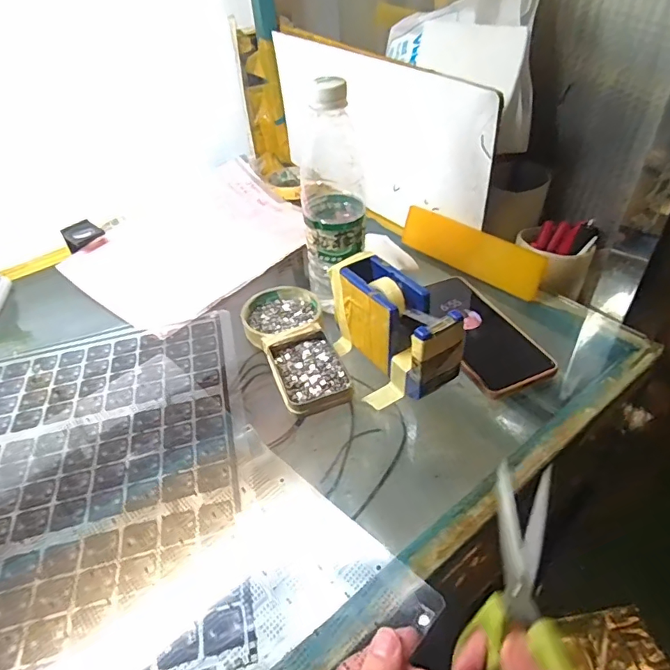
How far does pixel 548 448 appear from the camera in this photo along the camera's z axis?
38.1cm

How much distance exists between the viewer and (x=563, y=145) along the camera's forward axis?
1.843ft

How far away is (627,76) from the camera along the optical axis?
0.467m

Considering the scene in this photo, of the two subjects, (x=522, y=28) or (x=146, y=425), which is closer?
(x=146, y=425)

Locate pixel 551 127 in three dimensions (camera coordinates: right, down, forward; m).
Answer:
(0.259, -0.247, 0.564)

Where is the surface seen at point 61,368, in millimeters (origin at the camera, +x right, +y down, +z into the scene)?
(-284, 35, 491)

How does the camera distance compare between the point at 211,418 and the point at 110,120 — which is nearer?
the point at 211,418

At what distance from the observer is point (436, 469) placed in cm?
56.1

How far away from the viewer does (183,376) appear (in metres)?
0.468

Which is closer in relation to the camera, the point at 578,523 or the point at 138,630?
the point at 138,630

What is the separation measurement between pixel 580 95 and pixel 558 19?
8.4 cm

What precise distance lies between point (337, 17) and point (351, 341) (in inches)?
28.46

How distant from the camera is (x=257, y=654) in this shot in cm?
28.3

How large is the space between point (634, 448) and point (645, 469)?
0.057 meters

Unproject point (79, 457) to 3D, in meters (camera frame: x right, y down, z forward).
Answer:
(-0.218, 0.104, 0.403)

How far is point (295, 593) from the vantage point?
30.5cm

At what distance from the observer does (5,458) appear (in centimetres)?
40.9

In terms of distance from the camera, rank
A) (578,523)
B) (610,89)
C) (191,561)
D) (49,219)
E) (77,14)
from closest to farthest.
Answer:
(191,561) < (610,89) < (77,14) < (49,219) < (578,523)

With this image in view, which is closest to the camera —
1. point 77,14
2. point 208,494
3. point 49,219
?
point 208,494

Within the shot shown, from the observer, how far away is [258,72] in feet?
2.486

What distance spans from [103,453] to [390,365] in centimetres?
26.0

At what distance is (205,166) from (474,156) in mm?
461

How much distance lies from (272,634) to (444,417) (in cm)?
35.5
